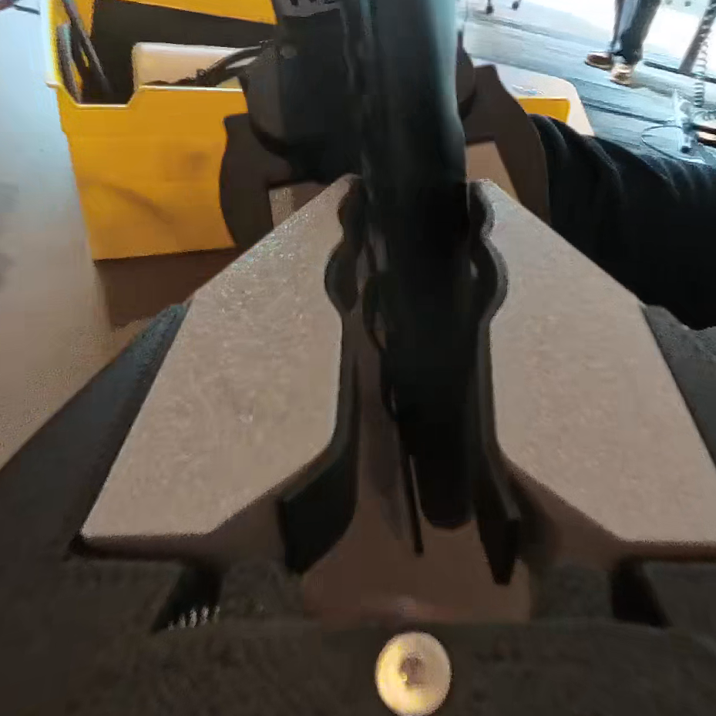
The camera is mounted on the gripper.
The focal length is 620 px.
| nearer to lens (the yellow bin located at (152, 166) / the spot at (626, 475)) | The spot at (626, 475). |
| the spot at (27, 54) depth estimate | 50.3 centimetres. |
| camera range to the spot at (278, 193) | 17.6 centimetres. |
| distance between the spot at (27, 54) and the yellow bin located at (152, 166) | 31.5 centimetres. |
| the spot at (275, 519) distance from lens | 7.3 centimetres. |
